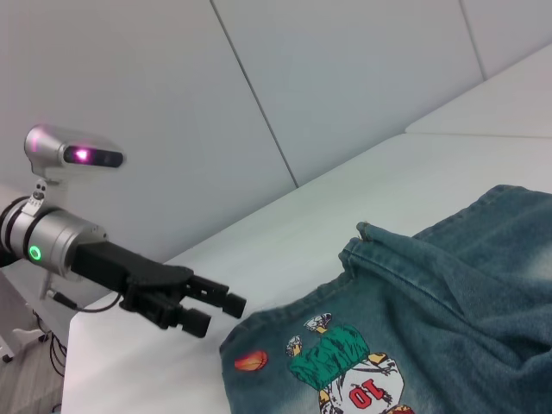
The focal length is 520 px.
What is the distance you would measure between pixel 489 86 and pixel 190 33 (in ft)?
1.656

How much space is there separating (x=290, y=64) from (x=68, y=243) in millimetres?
486

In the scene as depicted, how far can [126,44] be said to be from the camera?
2.420 feet

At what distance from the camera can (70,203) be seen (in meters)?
0.767

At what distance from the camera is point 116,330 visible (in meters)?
0.646

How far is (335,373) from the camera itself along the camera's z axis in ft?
1.260

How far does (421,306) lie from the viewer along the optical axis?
1.239ft

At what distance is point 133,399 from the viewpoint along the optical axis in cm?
48.2

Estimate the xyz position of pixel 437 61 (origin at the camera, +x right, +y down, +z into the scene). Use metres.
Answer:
(0.267, -0.250, 0.896)

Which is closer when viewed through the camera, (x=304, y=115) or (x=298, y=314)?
(x=298, y=314)

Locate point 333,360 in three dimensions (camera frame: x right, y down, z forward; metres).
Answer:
(0.040, 0.115, 0.397)

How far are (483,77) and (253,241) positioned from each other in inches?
20.75

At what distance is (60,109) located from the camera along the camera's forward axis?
73.1cm

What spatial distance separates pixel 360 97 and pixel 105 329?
20.83 inches

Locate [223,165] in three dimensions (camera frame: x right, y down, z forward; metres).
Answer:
(-0.090, -0.068, 0.825)

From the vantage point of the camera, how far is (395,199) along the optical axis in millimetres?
635

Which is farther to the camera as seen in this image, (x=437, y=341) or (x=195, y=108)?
(x=195, y=108)

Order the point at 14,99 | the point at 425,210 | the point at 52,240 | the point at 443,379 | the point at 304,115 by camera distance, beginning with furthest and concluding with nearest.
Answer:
the point at 304,115 > the point at 14,99 > the point at 425,210 > the point at 52,240 > the point at 443,379

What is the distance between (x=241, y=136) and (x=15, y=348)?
211.0cm

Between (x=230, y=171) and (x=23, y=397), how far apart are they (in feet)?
5.356

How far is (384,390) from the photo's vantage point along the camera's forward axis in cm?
34.5

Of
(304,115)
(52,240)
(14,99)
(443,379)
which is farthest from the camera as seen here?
(304,115)
